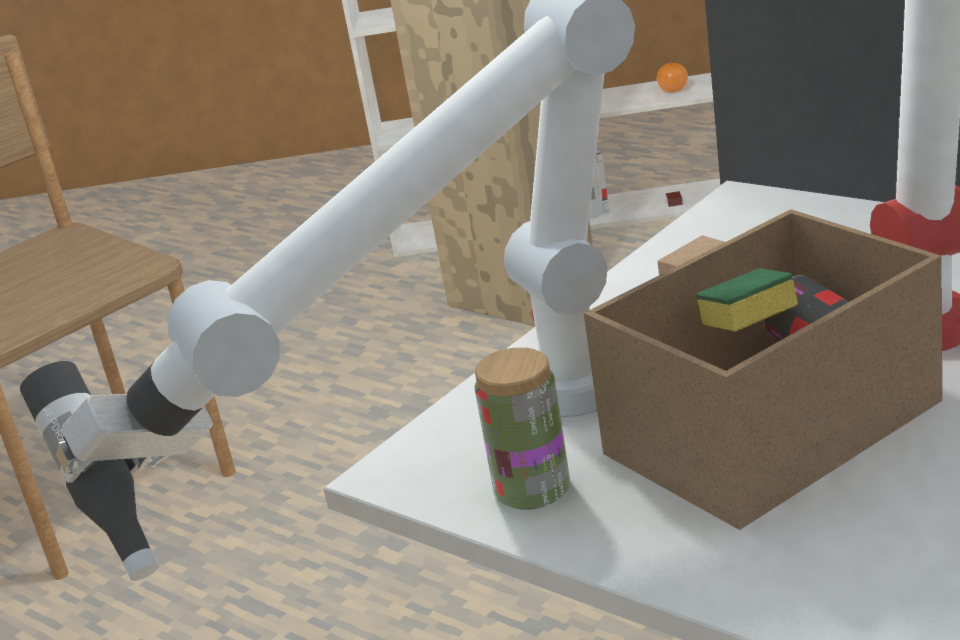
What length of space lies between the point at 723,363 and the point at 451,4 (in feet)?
4.902

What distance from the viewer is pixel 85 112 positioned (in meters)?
4.295

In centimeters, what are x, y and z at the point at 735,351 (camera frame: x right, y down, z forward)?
(28.3, 3.5, 156.5)

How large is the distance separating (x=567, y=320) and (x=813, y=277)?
0.278 metres

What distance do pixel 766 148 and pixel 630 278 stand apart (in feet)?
1.076

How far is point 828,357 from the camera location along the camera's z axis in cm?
135.0

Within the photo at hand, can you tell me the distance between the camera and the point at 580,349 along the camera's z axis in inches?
61.45

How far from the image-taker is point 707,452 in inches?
52.77

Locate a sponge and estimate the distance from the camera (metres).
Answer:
(747, 299), 1.430 metres

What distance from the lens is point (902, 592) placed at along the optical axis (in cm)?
123.5

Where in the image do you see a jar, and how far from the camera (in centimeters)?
(522, 428), 137.9 centimeters

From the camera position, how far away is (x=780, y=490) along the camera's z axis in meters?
1.367

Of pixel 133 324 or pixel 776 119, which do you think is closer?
pixel 776 119

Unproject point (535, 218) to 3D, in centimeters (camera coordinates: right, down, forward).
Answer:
(5.9, -10.8, 150.8)

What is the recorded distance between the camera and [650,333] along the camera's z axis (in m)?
1.476

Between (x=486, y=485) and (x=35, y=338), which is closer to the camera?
(x=486, y=485)

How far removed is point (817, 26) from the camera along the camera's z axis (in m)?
1.878

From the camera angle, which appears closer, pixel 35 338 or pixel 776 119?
pixel 776 119

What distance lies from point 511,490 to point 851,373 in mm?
353
